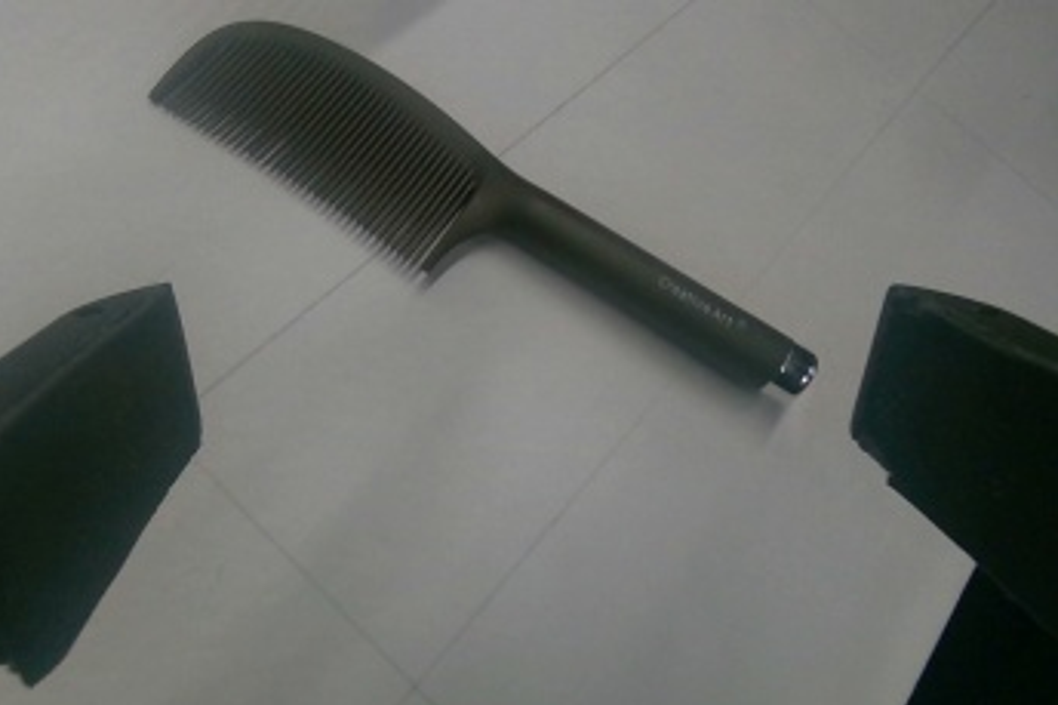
Estimate the physical length of the handle at (721, 334) from the picture. Roughly is fine.
10cm, roughly.
Depth estimate for the comb at (284, 96), please. Roughly is fine.
Estimated at 21cm.
How wide is the handle at (721, 334), so I know how far to open the claw? Roughly is fine.
I'd put it at 2cm.
Give me the direct distance from the comb at (284, 96) to the handle at (721, 334). Roughly is fine.
My estimate is 16cm.
From the camera, how far is the handle at (721, 334)? Roughly is fine.
Maybe 20cm.
